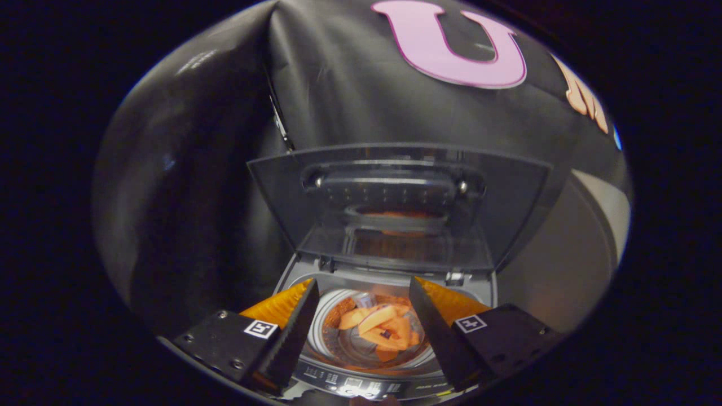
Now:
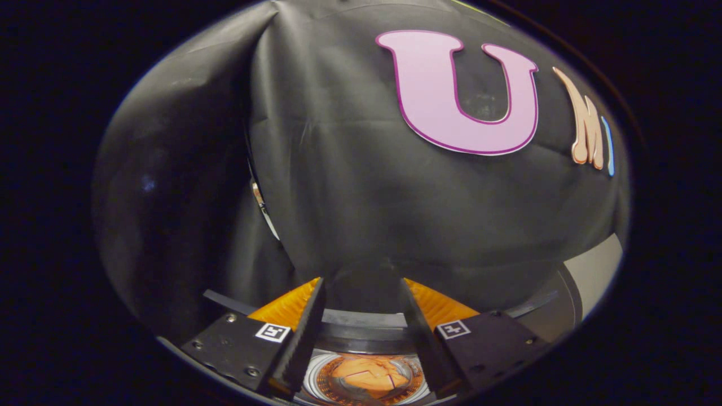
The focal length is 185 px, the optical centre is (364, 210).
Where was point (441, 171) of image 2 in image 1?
[442, 97]
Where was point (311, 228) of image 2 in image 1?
[332, 152]
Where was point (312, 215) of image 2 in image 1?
[333, 140]
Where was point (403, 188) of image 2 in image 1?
[411, 111]
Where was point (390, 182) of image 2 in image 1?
[398, 106]
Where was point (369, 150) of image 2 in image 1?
[379, 83]
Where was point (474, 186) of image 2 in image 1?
[473, 110]
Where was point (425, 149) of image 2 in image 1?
[425, 80]
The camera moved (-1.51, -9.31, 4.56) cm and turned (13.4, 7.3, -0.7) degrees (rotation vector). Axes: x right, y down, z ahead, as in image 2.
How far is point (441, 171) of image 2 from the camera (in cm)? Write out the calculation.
Match in image 1: (442, 97)
Lens distortion: too large to triangulate
Estimated depth ≈ 26.1 cm
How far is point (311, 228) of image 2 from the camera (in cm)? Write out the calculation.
Match in image 1: (332, 152)
Lens distortion: too large to triangulate
Estimated depth ≈ 33.8 cm
